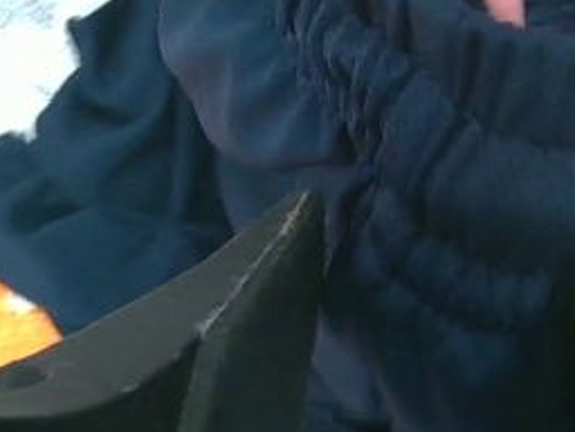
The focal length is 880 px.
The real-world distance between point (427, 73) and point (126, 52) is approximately 0.289 meters.
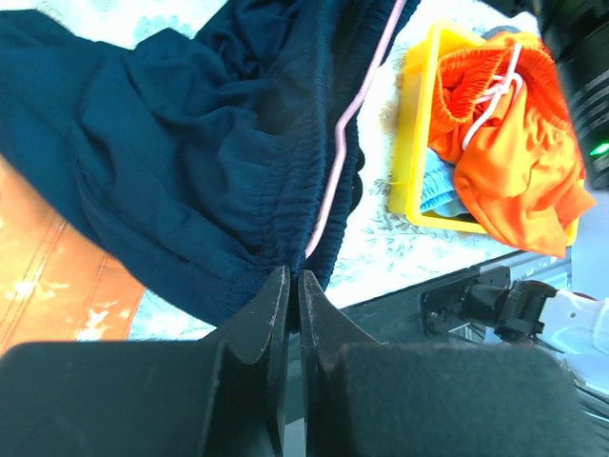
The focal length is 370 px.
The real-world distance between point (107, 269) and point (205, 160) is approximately 0.125 meters.
